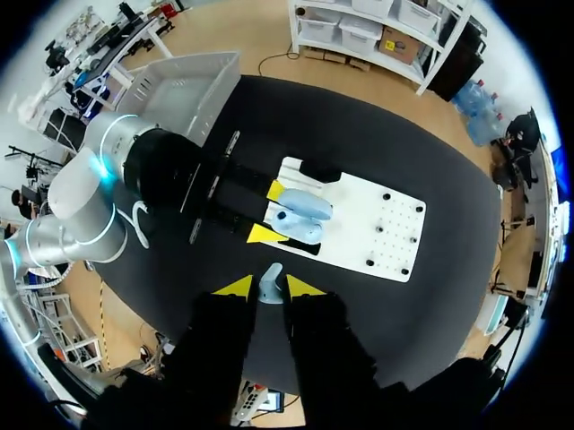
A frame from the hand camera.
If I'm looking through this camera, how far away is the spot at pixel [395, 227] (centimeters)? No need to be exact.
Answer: 29 centimeters
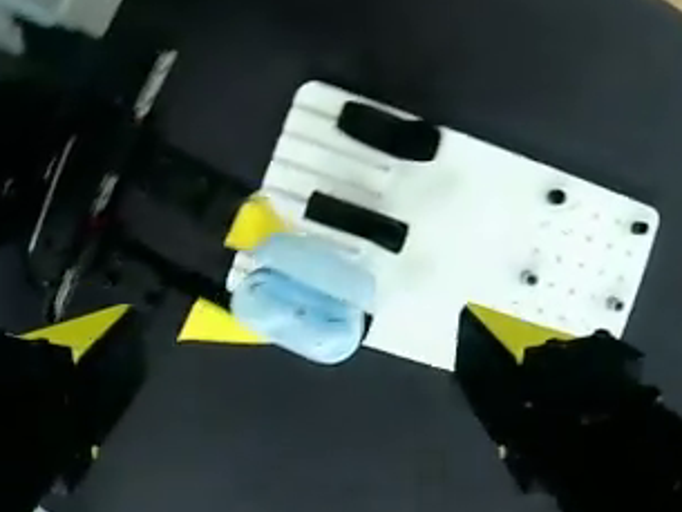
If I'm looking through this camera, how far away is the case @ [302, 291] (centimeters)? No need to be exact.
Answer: 17 centimeters
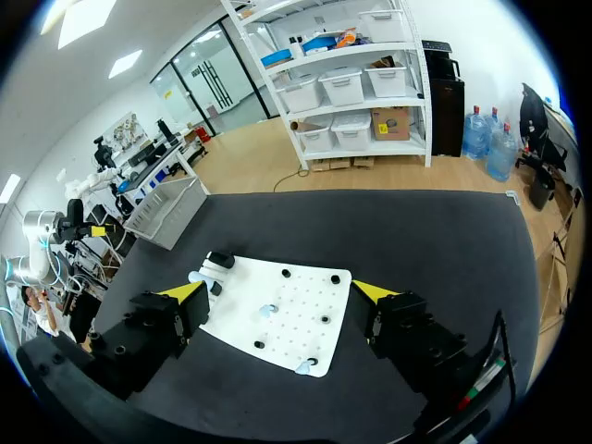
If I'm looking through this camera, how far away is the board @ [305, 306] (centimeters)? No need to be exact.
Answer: 26 centimeters
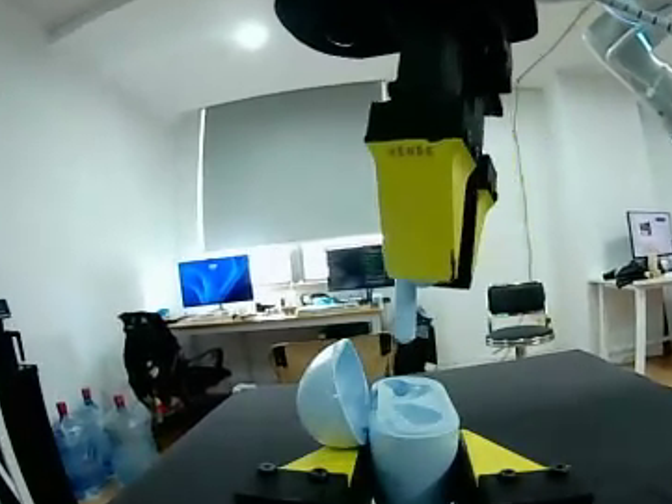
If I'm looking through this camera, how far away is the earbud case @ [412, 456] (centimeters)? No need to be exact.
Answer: 9 centimeters
